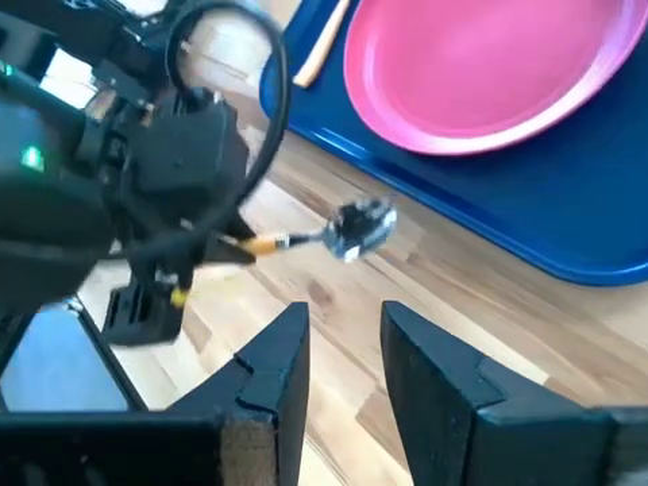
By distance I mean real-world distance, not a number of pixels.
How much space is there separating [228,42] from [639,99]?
0.50m

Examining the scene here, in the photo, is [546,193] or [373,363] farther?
[373,363]

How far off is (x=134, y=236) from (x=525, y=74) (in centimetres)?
33.7

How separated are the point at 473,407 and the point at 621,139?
1.168 ft

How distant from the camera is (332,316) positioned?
1.407 feet

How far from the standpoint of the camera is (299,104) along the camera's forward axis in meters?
0.51

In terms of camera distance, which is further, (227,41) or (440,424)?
(227,41)

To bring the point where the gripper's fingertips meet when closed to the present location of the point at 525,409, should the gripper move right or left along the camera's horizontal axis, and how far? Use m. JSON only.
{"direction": "right", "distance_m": 0.020}

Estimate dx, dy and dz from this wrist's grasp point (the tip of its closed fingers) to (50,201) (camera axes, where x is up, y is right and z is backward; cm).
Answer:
(3.4, -10.5, -4.4)

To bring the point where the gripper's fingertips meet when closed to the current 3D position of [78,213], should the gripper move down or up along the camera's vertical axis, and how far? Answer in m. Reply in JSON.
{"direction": "up", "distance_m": 0.030}

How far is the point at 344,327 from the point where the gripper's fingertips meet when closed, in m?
0.32

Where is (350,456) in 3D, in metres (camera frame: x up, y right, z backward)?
(-0.191, 0.023, -0.388)

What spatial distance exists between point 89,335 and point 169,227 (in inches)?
18.77

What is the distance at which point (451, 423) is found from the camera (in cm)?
6.7

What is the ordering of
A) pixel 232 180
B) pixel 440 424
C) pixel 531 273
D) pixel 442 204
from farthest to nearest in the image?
pixel 442 204
pixel 531 273
pixel 232 180
pixel 440 424

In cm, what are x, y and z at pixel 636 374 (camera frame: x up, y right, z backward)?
(-8.9, 21.1, -29.9)

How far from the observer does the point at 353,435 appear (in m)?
0.39

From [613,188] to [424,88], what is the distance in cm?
18.4

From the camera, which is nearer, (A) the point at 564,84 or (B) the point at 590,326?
(B) the point at 590,326

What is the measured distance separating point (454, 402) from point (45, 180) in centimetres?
15.0

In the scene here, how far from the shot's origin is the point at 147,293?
0.788 feet

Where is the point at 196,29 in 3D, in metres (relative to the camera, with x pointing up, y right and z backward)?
(0.330, -0.197, -0.663)

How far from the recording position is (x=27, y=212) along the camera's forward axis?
0.15 meters

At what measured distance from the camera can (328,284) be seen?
440 mm

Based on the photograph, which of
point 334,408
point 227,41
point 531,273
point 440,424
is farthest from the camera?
point 227,41

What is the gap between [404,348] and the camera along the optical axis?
8.7 centimetres

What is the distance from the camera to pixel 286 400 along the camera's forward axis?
0.204ft
